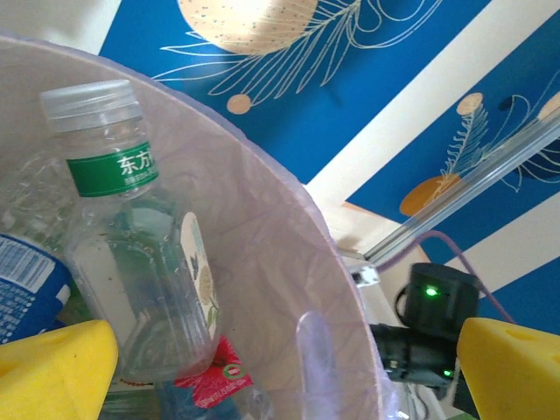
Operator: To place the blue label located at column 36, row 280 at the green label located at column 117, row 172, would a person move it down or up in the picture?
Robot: up
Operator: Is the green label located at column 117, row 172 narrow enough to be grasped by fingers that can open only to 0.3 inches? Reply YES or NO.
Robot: NO
